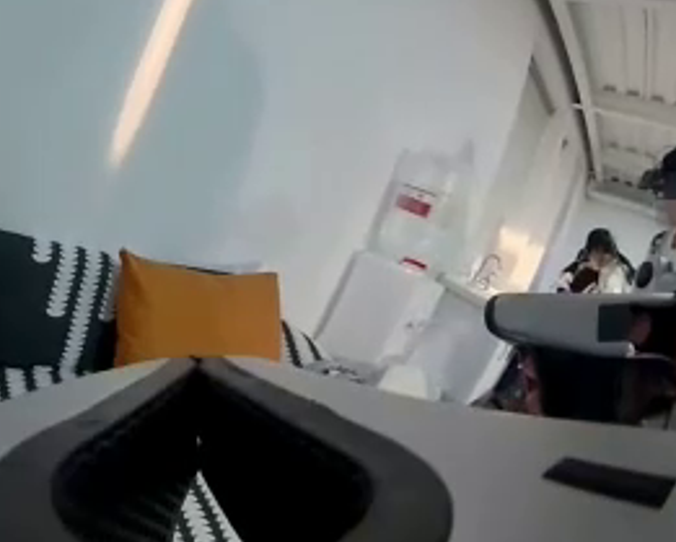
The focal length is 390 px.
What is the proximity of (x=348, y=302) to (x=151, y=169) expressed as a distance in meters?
1.019

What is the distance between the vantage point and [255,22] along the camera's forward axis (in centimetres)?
88.7

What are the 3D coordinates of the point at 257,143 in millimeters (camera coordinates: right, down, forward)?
(-218, -361, 1076)

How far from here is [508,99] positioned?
2.381 metres

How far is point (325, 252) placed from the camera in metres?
1.555

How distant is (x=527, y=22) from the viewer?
2255 millimetres

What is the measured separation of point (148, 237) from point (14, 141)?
0.434m

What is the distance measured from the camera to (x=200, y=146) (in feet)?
3.085

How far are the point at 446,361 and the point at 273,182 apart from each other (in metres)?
1.748

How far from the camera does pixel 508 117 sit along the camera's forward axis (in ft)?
8.144

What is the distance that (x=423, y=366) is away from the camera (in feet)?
8.382

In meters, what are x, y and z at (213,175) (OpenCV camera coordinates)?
(-0.330, -0.257, 1.013)

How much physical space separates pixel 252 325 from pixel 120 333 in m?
0.364

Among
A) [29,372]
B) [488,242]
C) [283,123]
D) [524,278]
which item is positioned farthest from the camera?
[524,278]

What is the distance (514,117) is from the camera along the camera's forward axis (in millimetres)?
2549

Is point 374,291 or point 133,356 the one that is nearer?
point 133,356

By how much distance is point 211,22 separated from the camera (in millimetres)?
797

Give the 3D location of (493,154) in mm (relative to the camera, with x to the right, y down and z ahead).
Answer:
(996, -677, 2478)

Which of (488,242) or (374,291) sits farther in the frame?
(488,242)

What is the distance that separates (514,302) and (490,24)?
218.5 cm

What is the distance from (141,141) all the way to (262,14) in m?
0.486

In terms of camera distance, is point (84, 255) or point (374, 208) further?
point (374, 208)

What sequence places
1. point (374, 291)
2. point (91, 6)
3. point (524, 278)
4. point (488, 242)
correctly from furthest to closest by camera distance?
1. point (524, 278)
2. point (488, 242)
3. point (374, 291)
4. point (91, 6)
